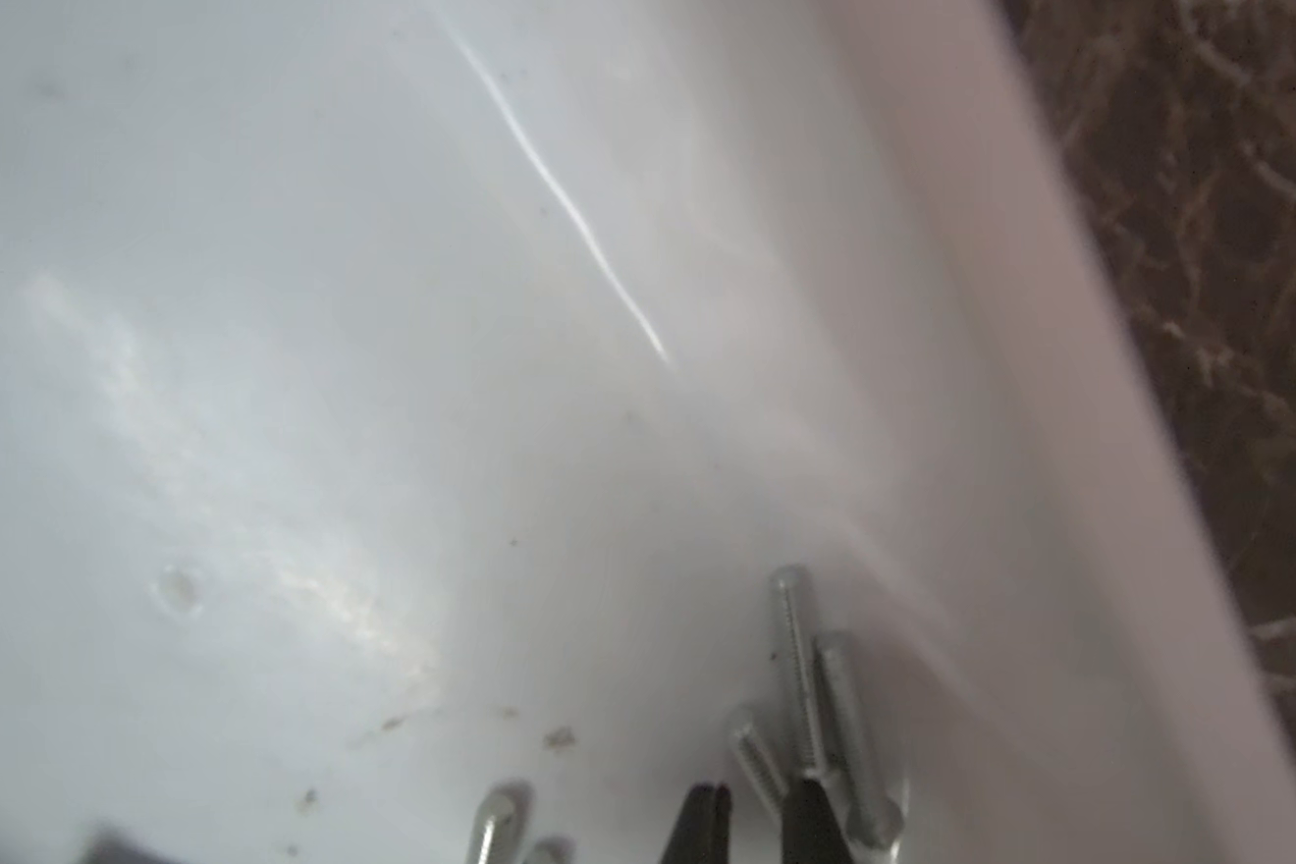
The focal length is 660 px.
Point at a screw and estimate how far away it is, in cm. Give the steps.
Location: (875, 820)
Opposite edges: (842, 631), (879, 849)
Apparent size = √((879 − 842)² + (849 − 631)²) = 221 px
Physical size ≈ 3.5 cm
Distance from the camera = focal length × physical size ÷ apparent size = 660 × 3.5 ÷ 221 = 10.5 cm
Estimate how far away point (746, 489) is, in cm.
9.4
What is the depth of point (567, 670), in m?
0.095
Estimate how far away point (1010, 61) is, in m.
0.090
